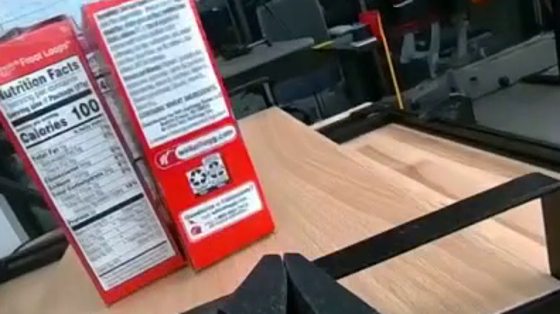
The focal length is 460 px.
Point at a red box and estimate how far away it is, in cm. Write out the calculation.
Position in the image: (31, 72)
Opposite edges: (14, 32), (141, 286)
Apparent size = √((141 − 14)² + (286 − 32)²) = 284 px
Real size ≈ 11.8 cm
Depth = focal length × real size ÷ apparent size = 460 × 11.8 ÷ 284 = 19.1 cm
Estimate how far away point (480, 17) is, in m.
3.457
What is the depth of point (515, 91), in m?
3.345
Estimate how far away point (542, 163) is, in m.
0.476
